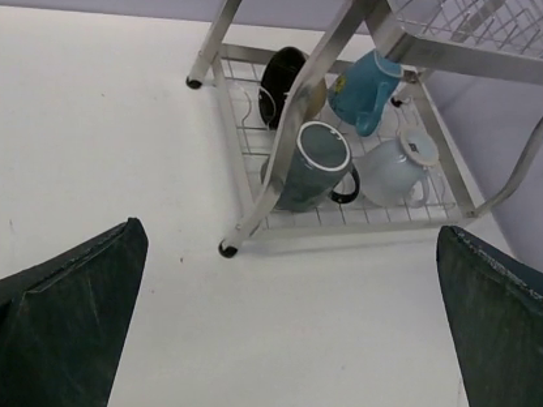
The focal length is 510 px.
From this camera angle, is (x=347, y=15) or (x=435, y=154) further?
(x=435, y=154)

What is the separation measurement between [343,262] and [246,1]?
443mm

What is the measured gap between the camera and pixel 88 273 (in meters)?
0.116

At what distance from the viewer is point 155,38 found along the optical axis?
76.0 centimetres

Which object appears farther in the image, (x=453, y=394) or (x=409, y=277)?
(x=409, y=277)

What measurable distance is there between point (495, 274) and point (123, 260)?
0.091m

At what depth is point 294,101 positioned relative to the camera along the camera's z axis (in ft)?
1.554

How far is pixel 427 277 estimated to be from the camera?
75.3 cm

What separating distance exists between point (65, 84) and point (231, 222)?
27.7cm

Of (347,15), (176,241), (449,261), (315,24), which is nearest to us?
(449,261)

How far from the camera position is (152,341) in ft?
1.846

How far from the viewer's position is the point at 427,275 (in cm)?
75.3

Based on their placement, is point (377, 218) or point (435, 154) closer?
point (435, 154)

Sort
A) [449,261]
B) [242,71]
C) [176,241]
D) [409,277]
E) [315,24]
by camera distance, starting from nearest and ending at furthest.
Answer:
[449,261] < [176,241] < [409,277] < [242,71] < [315,24]

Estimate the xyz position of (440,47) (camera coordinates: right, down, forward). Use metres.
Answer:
(0.132, -0.122, 0.384)

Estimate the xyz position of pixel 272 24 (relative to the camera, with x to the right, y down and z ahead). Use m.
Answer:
(0.002, -0.314, 0.879)

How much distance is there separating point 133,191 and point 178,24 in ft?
1.011

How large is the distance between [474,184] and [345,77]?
14.38 inches

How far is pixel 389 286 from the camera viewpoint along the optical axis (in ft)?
2.356

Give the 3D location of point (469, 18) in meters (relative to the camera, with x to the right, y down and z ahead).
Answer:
(0.305, -0.285, 0.751)

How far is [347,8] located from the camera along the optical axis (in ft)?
1.282

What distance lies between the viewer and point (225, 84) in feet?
2.352

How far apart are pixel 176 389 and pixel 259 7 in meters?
0.596
